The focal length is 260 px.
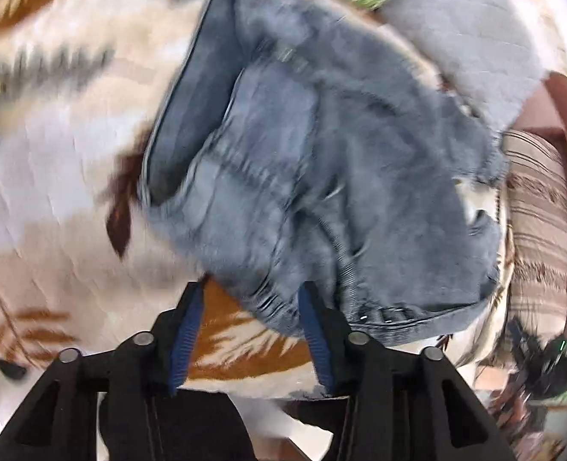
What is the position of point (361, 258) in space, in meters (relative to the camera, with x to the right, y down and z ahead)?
(0.057, 0.020, 0.186)

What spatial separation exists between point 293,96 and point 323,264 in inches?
4.81

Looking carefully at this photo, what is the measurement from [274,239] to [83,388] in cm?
11.9

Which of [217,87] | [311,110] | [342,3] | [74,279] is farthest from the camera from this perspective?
[342,3]

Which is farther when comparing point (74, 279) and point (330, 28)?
point (330, 28)

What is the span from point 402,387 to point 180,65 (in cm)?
22.4

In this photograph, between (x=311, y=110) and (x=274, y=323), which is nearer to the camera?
(x=274, y=323)

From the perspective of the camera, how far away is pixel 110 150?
0.408 ft

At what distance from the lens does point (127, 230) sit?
0.125 metres

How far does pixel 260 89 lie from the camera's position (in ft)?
0.550

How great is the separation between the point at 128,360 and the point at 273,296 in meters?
0.096

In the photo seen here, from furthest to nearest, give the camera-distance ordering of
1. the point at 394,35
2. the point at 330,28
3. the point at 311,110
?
the point at 394,35
the point at 330,28
the point at 311,110

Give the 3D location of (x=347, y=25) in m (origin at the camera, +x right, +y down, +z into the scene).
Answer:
(0.090, -0.253, 0.250)

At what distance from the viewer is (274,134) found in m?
0.165

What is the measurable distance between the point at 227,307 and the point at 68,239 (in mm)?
101

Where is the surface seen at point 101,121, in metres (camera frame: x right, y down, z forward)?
(-0.110, -0.067, 0.123)

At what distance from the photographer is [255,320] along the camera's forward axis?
15.7 centimetres

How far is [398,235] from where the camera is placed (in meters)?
0.222

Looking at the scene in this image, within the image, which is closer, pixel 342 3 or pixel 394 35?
pixel 342 3

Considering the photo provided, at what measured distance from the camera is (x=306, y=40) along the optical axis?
0.213 meters

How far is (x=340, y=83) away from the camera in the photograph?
214 millimetres

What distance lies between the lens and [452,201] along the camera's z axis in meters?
0.237

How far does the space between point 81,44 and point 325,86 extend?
0.680 ft
